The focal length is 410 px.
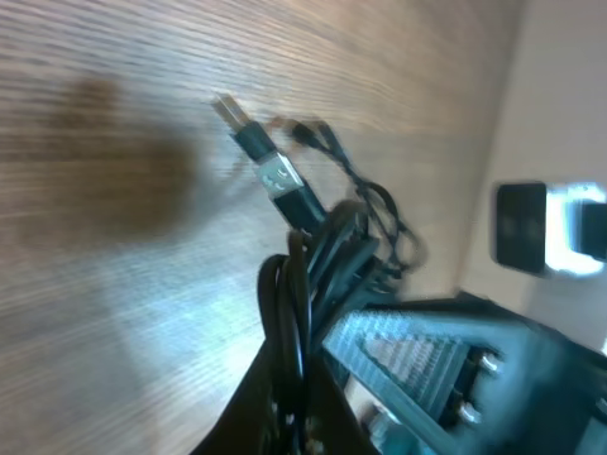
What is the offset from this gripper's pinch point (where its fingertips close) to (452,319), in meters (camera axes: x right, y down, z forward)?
(0.060, 0.001, 0.064)

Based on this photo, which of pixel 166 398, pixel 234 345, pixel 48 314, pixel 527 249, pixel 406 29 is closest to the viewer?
pixel 48 314

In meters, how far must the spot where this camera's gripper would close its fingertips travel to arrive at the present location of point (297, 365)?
0.013

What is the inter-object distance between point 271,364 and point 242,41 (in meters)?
0.157

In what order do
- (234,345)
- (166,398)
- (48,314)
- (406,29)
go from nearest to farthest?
(48,314) → (166,398) → (234,345) → (406,29)

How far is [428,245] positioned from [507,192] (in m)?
0.365

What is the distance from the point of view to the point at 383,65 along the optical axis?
1.020 ft

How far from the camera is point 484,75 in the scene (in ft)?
1.846

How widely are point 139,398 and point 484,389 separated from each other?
0.153 m

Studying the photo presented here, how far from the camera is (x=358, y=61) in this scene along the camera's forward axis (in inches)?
10.96

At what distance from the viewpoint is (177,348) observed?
20.5cm

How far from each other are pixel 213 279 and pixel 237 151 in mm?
68

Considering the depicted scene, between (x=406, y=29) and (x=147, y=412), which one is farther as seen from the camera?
(x=406, y=29)

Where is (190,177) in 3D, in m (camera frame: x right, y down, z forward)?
(-0.051, -0.022, 0.184)

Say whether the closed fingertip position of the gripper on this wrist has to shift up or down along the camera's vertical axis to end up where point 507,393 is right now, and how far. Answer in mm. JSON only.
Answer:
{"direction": "down", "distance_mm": 28}

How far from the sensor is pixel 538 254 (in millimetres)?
177

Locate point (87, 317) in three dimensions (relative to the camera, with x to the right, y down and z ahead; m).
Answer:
(-0.085, 0.036, 0.159)

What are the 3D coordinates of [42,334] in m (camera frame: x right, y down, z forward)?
(-0.095, 0.039, 0.145)

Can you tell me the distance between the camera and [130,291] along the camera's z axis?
0.565 ft

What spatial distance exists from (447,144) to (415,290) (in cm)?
19.2

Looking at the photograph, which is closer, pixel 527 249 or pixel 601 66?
pixel 527 249

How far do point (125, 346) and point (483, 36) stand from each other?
0.532m

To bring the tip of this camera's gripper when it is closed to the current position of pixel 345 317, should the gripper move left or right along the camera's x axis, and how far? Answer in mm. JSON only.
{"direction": "right", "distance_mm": 20}

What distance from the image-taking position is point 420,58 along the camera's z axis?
365 mm

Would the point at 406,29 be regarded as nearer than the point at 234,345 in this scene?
No

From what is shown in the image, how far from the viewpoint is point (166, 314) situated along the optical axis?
0.193 metres

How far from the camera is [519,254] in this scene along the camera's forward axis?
187mm
